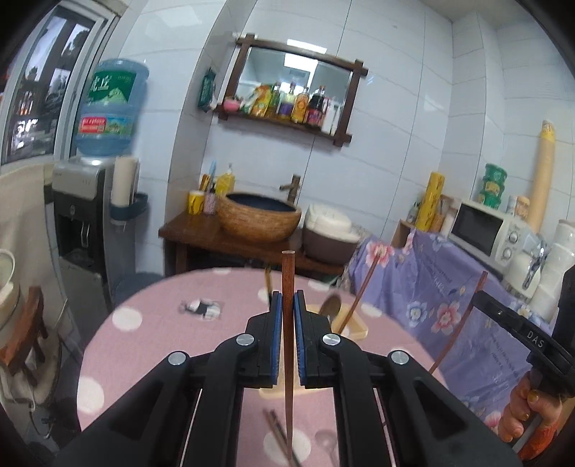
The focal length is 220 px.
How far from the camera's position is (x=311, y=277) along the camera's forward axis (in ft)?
3.053

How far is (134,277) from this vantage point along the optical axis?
2.722ft

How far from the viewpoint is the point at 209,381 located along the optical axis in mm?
50

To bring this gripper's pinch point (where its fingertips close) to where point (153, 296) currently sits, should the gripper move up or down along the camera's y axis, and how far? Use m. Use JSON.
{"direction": "down", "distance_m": 0.098}

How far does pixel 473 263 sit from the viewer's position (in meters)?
0.699

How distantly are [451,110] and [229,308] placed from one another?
1770 millimetres

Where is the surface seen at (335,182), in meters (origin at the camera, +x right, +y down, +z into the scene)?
(0.273, -0.339, 1.231)

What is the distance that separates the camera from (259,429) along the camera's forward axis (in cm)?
23.8

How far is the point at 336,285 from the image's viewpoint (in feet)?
2.994

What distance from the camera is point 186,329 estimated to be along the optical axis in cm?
39.0

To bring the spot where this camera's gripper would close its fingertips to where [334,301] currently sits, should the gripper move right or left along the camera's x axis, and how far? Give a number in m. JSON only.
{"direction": "right", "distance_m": 0.071}

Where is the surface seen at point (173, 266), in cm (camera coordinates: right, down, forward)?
(-57.0, 12.7, 98.2)

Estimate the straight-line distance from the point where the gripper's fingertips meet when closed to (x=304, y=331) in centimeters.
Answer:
5.0

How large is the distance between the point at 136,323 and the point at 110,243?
517 mm

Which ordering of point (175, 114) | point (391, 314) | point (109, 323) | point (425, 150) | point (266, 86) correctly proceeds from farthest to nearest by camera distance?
1. point (425, 150)
2. point (266, 86)
3. point (391, 314)
4. point (175, 114)
5. point (109, 323)

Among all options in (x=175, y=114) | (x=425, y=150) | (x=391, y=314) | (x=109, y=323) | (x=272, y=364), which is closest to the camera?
(x=272, y=364)

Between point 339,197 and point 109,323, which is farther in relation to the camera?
point 339,197

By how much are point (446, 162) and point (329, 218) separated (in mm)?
1053

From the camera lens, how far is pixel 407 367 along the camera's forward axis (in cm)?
5.4

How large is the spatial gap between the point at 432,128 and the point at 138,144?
5.537 ft

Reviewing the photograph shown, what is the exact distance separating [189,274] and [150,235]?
470 mm

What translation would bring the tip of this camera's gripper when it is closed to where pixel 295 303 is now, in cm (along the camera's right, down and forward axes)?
(0.4, -0.3, -2.3)

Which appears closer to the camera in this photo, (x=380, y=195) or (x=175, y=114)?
(x=175, y=114)

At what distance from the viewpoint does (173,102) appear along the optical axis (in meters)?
0.669

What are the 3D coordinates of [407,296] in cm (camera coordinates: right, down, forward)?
(58.3, 27.0, 94.3)

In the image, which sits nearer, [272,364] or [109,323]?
[272,364]

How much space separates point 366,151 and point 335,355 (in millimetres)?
1319
